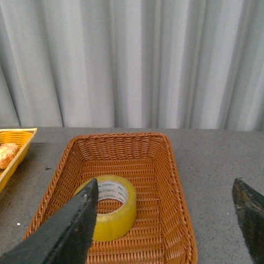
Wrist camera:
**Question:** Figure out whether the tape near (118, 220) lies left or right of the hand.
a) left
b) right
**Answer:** a) left

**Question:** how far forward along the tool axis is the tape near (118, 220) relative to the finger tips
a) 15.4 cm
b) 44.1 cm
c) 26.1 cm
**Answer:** a) 15.4 cm

